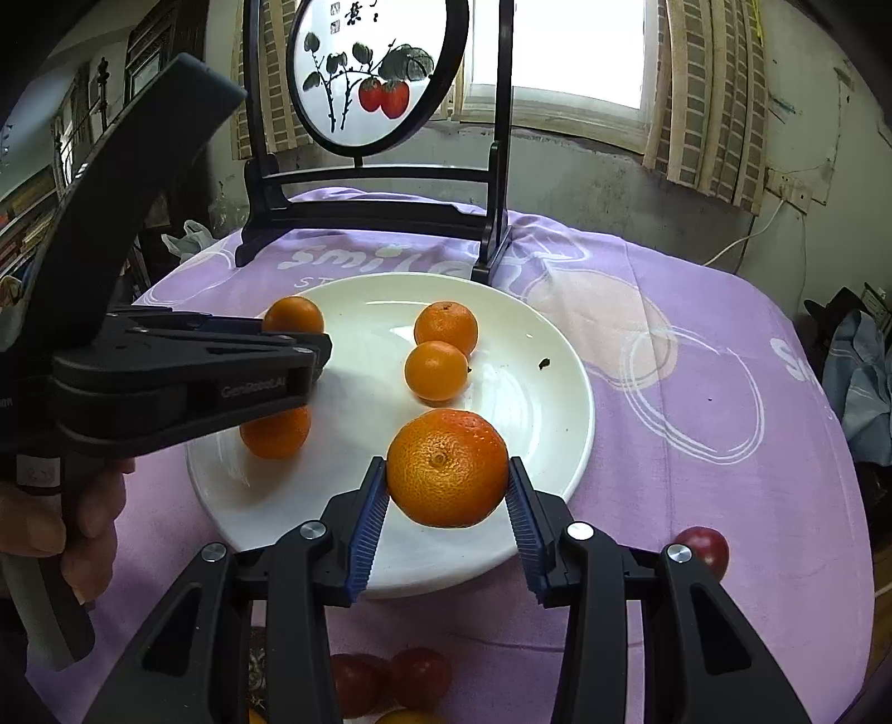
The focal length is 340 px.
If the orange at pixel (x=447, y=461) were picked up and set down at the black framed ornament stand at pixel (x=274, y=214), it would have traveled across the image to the left.
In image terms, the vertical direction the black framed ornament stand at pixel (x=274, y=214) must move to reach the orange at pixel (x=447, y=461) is down.
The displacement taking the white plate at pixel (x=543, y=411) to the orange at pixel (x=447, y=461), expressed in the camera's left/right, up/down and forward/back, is 0.061 m to the left, 0.005 m down and 0.108 m back.
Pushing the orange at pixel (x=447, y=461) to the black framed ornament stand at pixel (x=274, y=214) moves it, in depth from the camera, farther
